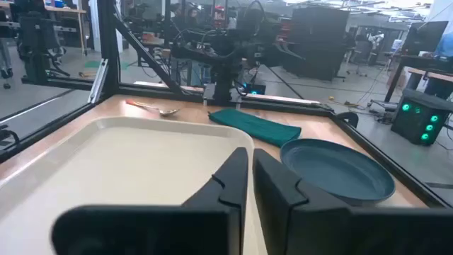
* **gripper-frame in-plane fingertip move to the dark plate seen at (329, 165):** 20.3 centimetres right, 18.6 centimetres down
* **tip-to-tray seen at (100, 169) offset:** 22.3 centimetres left, 14.5 centimetres down, 23.7 centimetres forward
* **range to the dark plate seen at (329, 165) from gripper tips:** 42.5 centimetres
